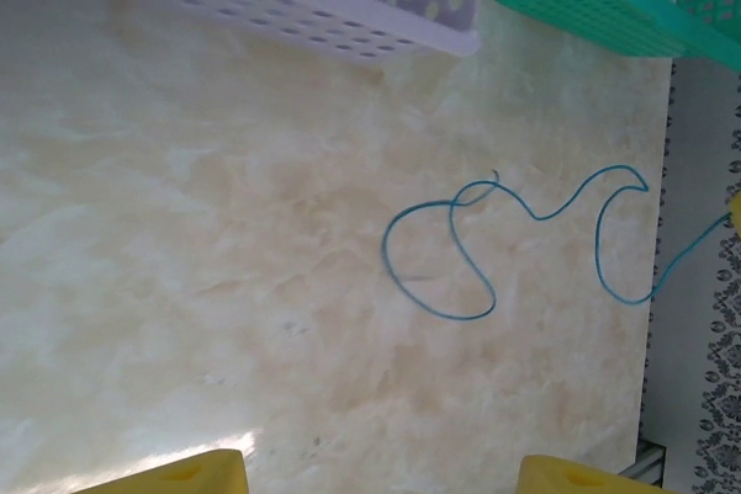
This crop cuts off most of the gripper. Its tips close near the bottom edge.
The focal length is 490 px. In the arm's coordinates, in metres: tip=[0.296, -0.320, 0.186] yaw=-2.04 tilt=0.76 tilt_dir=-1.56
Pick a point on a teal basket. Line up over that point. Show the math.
Teal basket: pixel (687, 27)
Spot straight below the gripper: (147, 336)
Offset right in the image ≈ 0.273 m
Offset up in the image ≈ 0.169 m
Image right, in the arm's axes = (cos(yaw), sin(yaw)) = (cos(-2.04), sin(-2.04)) = (-0.452, -0.892)
Image up, in the arm's axes = (-sin(yaw), cos(yaw)) = (0.892, -0.452)
Move = offset right · image right + offset up · image up = 0.273 · (-0.452, -0.892) + 0.169 · (0.892, -0.452) = (0.027, -0.320) m
New position = tip + move = (0.296, -0.320) + (0.027, -0.320) = (0.323, -0.640) m
Length of the move = √(0.027² + (-0.320)²) = 0.321 m
Lined up before moving (within 0.02 m)? 0.321 ≥ 0.02, so no
